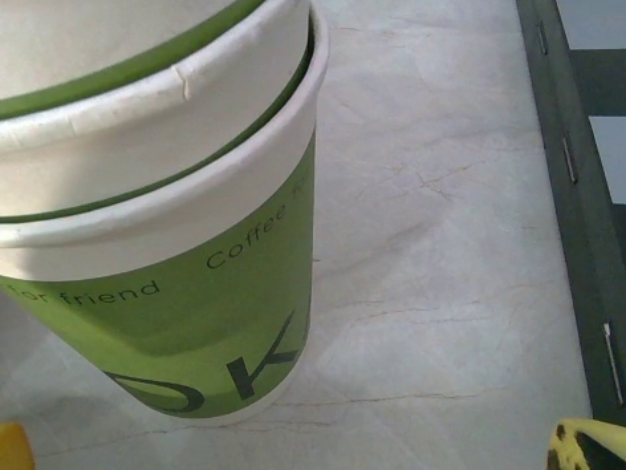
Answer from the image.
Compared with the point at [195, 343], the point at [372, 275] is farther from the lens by 8.2 centimeters.
